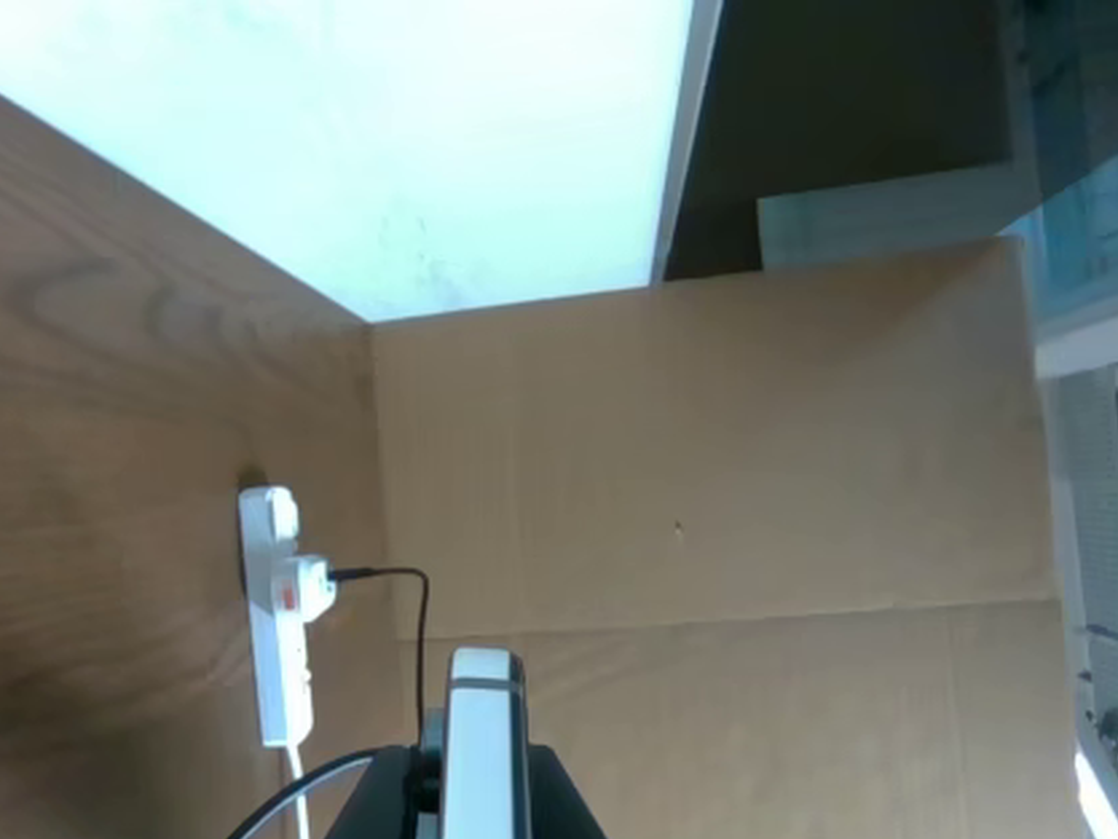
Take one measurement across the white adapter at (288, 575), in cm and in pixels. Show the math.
Physical size ≈ 20.6 cm
Endpoints: (279, 488), (307, 736)
Size in the image = sqrt((307 - 279)^2 + (736 - 488)^2) = 250 px
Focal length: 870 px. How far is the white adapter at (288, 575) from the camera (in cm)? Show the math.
Distance = focal length * physical size / size in the image = 870 * 20.6 / 250 = 71.7 cm
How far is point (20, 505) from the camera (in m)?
0.437
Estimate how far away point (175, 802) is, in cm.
55.4
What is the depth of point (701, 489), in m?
1.034
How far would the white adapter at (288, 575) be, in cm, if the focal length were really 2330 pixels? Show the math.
Distance = focal length * physical size / size in the image = 2330 * 20.6 / 250 = 192.0 cm
